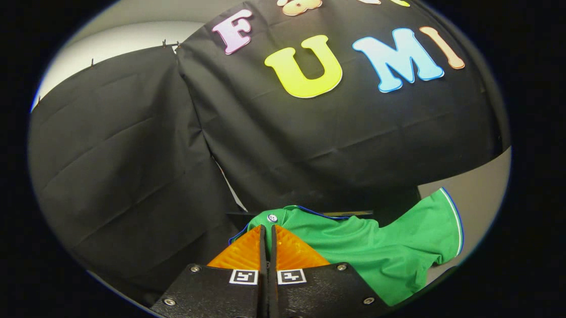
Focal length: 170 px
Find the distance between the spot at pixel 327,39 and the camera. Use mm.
around 537 mm
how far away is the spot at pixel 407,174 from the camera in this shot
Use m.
around 0.624 m
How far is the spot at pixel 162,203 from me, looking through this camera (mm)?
around 599 mm
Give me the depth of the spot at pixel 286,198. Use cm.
around 85.7 cm
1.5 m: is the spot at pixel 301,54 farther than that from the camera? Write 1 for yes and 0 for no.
0
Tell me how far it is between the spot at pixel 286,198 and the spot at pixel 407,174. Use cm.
around 64.3 cm
